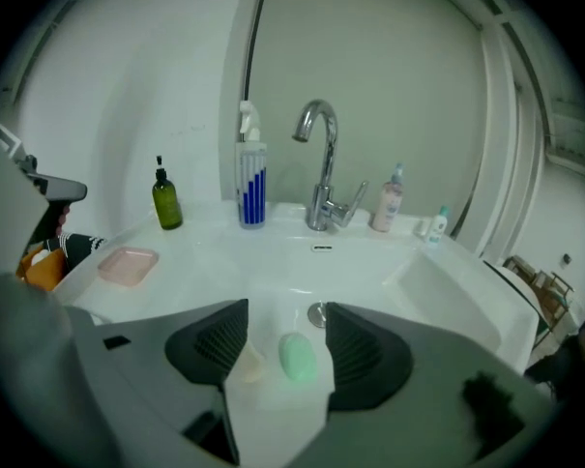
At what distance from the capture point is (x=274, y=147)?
18.43 inches

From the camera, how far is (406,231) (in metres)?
0.429

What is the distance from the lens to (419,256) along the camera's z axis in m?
0.337

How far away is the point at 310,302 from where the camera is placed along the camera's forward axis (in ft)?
1.086

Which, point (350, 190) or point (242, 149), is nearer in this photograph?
point (242, 149)

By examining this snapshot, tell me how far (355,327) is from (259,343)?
260 millimetres

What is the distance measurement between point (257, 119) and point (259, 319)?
0.401 metres

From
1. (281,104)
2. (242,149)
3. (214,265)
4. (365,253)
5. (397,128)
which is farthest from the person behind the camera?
(397,128)

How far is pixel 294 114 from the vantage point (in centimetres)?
42.1

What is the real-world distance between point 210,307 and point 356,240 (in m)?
0.332

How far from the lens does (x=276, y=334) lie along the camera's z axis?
0.263 meters

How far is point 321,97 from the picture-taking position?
39.6 centimetres

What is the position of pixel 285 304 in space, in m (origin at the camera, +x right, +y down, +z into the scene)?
(-0.015, 0.165, 0.322)

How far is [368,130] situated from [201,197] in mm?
651

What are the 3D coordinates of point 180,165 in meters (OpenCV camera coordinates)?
(-0.309, -0.188, 0.316)

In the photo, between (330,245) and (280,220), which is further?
(280,220)

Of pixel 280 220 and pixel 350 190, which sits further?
pixel 350 190

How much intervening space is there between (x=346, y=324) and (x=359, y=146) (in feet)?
2.055

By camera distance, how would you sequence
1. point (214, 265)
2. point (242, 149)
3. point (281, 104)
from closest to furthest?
1. point (242, 149)
2. point (214, 265)
3. point (281, 104)

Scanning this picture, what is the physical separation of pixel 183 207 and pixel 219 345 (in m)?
0.418

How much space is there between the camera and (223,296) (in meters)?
0.305

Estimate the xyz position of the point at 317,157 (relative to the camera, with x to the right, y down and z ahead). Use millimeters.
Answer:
(95, -285, 497)

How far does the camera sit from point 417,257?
34.1cm
